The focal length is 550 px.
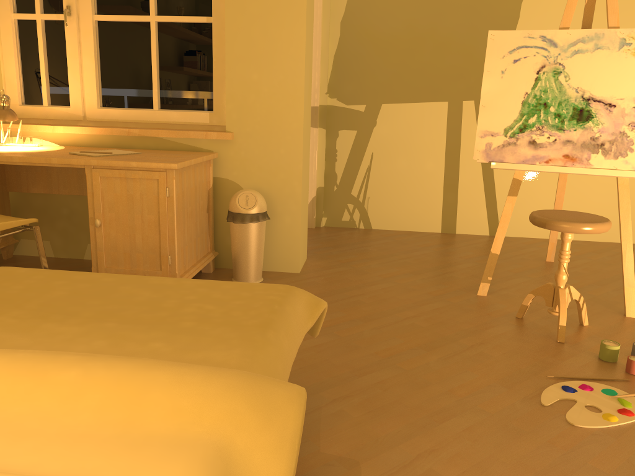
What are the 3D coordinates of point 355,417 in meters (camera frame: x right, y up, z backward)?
(0.12, -0.60, -1.83)

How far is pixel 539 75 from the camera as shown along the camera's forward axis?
2919mm

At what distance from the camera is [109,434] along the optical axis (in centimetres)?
98

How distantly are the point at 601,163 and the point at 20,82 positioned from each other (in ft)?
11.3

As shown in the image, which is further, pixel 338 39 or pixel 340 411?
pixel 338 39

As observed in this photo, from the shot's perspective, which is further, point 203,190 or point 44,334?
point 203,190

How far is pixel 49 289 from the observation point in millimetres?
1710

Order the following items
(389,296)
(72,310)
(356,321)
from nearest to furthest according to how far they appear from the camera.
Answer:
(72,310), (356,321), (389,296)

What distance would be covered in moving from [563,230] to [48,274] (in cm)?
206

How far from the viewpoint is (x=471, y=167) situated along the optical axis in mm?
4494

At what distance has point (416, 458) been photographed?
1.62 m

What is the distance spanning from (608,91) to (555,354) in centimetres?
140

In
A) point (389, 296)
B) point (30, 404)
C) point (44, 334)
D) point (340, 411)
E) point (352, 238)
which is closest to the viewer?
point (30, 404)

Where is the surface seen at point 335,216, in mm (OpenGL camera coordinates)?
(152, 184, -4717)

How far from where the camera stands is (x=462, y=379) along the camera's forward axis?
2119 mm

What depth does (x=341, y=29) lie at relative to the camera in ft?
14.3

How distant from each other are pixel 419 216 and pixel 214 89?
2106mm

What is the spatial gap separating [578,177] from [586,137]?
174 cm

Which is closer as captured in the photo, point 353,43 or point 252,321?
point 252,321

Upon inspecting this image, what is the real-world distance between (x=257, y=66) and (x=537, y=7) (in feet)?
7.84

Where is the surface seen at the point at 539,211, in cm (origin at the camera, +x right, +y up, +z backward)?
(107, 13, -264)

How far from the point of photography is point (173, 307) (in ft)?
5.22

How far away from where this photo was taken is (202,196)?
3138mm
